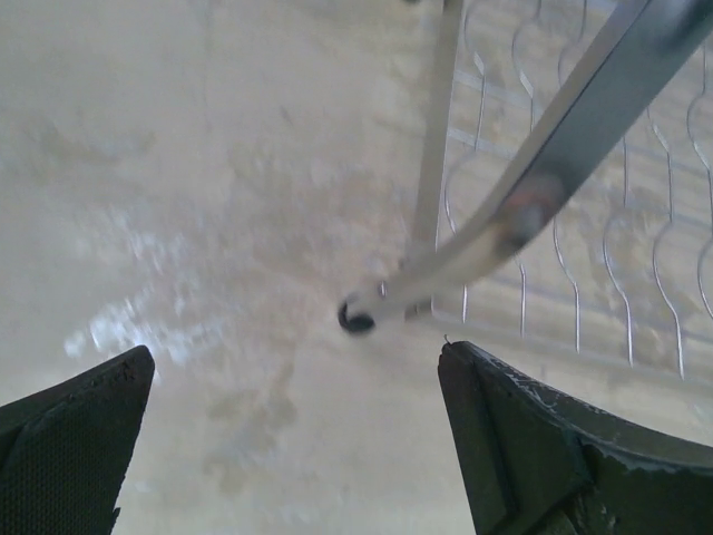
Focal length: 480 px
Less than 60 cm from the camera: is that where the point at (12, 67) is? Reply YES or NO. YES
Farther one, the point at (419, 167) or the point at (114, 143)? The point at (419, 167)
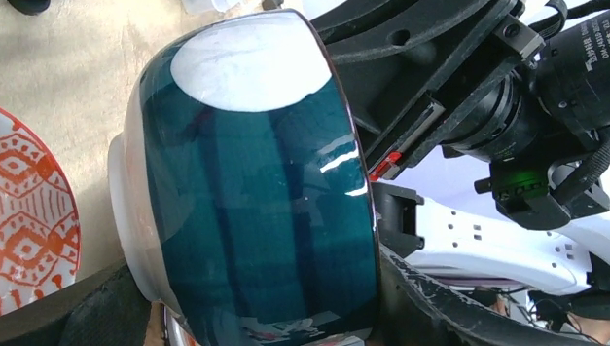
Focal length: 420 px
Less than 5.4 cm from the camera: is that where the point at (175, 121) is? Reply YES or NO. NO
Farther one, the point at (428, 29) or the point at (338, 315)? The point at (428, 29)
